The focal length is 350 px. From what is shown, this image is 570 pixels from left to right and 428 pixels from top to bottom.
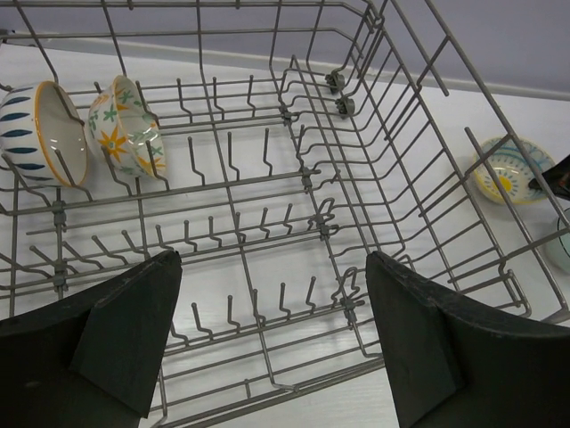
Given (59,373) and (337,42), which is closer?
(59,373)

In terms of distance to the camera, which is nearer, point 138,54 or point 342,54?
point 138,54

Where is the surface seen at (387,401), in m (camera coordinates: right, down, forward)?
(0.121, 0.220, 0.416)

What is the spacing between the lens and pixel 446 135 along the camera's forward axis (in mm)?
606

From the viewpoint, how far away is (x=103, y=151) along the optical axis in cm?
35.2

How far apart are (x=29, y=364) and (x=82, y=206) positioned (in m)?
0.392

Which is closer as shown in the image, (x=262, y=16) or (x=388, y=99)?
(x=262, y=16)

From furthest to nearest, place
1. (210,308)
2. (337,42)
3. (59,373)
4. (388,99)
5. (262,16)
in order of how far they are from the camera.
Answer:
(388,99), (337,42), (262,16), (210,308), (59,373)

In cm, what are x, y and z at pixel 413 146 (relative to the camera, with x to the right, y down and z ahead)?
(21.1, -12.1, 58.2)

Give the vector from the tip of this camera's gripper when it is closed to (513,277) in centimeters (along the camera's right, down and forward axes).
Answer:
(21.8, 3.9, 17.5)

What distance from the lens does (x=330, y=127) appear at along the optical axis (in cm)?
51.7

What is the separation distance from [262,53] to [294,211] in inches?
10.93

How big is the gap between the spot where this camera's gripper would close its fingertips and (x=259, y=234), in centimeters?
29.2

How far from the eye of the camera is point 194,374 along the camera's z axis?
374mm

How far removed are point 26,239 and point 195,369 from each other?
235mm

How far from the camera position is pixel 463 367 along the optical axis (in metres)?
0.070

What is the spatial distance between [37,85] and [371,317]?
0.439m

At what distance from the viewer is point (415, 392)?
0.096 meters

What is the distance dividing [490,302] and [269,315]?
12.73 inches

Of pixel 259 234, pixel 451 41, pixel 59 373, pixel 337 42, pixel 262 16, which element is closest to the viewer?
pixel 59 373

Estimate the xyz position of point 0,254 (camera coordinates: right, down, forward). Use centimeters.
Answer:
(-29.2, 3.6, 35.1)

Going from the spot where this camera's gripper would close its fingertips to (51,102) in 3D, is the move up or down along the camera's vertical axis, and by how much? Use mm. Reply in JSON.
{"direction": "up", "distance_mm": 138}

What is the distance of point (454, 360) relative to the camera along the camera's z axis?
2.90 inches

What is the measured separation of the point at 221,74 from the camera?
0.537m

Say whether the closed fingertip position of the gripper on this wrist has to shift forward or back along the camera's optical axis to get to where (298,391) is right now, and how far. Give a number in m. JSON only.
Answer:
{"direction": "forward", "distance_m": 0.110}

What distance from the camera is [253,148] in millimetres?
490

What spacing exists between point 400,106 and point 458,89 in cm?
14.4
